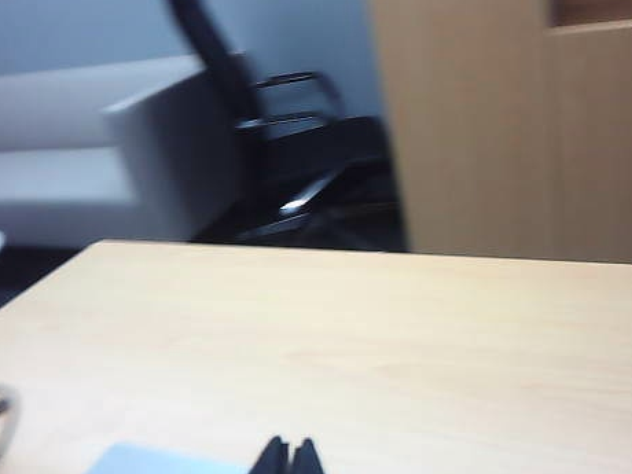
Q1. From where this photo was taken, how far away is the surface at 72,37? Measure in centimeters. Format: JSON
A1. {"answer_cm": 300}

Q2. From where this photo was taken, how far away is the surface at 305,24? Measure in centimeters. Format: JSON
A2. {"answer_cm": 248}

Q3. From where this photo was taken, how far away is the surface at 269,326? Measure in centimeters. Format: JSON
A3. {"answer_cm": 72}

